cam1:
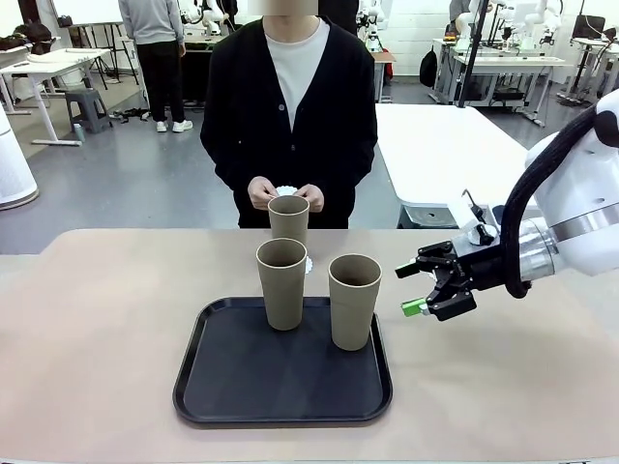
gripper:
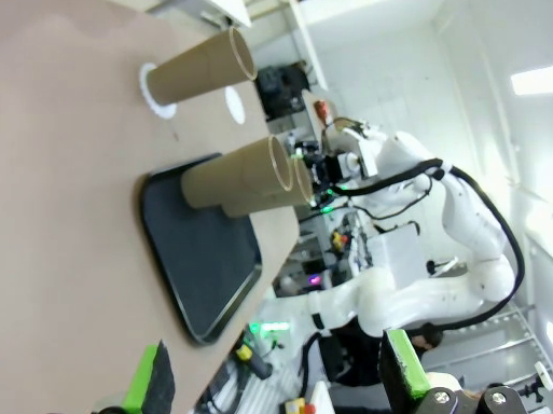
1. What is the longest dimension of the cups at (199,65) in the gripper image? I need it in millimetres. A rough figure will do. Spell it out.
One hundred seventy millimetres.
